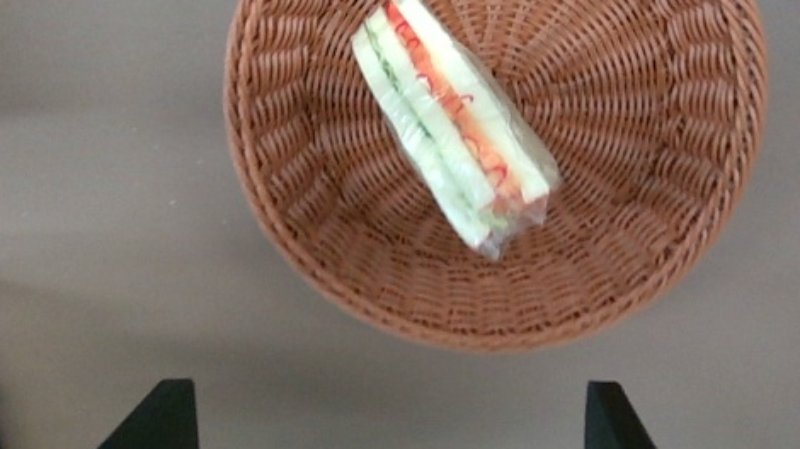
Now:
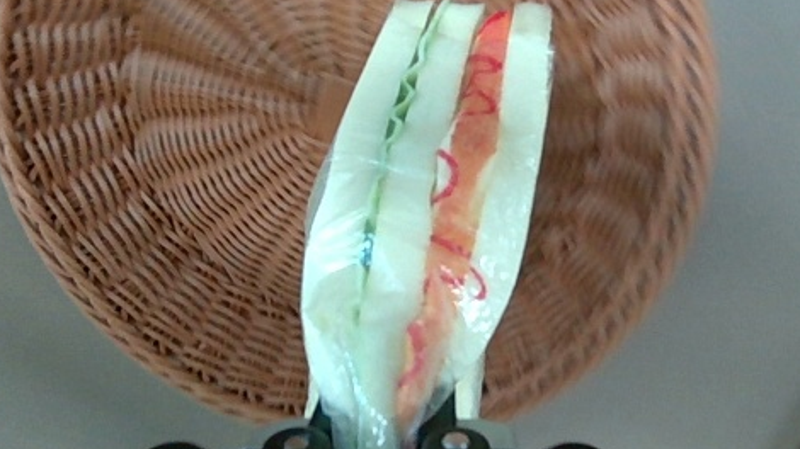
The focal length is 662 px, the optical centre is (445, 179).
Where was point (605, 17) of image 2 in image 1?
out of view
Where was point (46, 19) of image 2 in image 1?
[269, 129]
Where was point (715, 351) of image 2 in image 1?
out of view
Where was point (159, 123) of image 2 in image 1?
[357, 171]
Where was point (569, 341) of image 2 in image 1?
[715, 188]
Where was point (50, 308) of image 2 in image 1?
[320, 346]
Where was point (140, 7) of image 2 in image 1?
[316, 96]
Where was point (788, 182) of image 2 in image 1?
out of view
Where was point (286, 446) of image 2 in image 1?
on the gripper
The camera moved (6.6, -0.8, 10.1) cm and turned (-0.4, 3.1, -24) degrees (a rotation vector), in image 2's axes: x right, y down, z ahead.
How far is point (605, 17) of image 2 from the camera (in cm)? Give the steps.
Same point in image 1: out of view, so can't triangulate
Depth by eye ≈ 26.0 cm
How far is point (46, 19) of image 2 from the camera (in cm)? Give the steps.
Same point in image 1: (269, 129)
Lens distortion: small
Corrected for the turn = (269, 129) rotated by (0.4, -3.1, 24) degrees = (268, 48)
Disparity in x = 268 − 46 = 222 px
Pixels from centre = 268 − 445 = -177 px
Depth = (focal length × move right − pixels from centre × move ahead) / disparity = (662 × 6.6 − (-177) × 10.1) / 222 = (4369.2 − (-1787.7)) / 222 = 6156.9 / 222 = 27.7 cm
